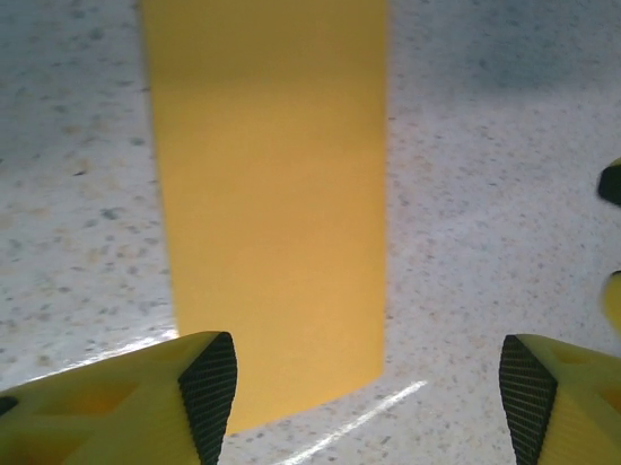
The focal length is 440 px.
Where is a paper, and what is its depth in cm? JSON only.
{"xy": [267, 35], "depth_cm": 16.8}
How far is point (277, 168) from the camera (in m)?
0.18
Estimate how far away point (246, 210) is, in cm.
17.5
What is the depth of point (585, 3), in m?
0.28
